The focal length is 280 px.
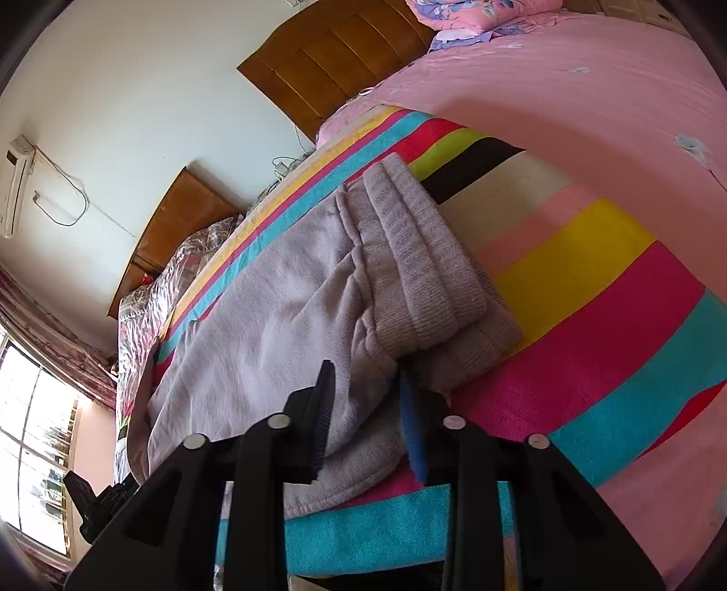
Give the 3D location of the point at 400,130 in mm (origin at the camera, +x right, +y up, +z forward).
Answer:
(44, 215, 305)

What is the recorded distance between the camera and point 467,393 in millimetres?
122

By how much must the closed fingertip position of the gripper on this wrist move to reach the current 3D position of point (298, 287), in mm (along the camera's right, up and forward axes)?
(-50, 47, 69)

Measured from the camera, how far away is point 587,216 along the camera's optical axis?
0.388ft

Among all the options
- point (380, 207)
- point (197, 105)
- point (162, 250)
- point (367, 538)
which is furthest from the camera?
point (162, 250)

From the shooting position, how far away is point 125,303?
4.828 feet

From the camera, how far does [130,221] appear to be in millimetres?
1325

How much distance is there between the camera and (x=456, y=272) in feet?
0.401

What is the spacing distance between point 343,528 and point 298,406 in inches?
3.69

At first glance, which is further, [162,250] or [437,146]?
[162,250]

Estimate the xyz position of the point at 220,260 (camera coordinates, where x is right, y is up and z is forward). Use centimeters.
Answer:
(-28.7, 8.1, 49.9)

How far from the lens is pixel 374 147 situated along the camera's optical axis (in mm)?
320

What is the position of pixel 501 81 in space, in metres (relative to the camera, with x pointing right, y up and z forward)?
(0.305, 0.496, 0.430)

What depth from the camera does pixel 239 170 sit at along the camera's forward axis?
1394 millimetres

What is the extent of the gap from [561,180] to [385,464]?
19.9cm

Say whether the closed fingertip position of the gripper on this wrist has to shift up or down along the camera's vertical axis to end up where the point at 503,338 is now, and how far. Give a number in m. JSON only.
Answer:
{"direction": "up", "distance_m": 0.020}

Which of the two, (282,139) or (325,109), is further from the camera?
(282,139)

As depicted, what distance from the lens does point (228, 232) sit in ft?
4.578

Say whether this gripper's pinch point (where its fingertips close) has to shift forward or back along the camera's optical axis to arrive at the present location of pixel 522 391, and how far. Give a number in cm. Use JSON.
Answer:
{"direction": "back", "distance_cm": 2.3}

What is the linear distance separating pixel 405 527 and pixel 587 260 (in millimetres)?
160

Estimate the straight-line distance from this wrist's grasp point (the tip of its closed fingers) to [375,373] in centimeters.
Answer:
1.5

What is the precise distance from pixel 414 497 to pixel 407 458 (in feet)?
0.069

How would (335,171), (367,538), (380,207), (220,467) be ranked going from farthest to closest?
(335,171) → (380,207) → (367,538) → (220,467)

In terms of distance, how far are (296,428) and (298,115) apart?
4.914 feet

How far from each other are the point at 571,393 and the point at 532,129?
38.8 centimetres

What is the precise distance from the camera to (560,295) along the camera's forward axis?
0.114 metres
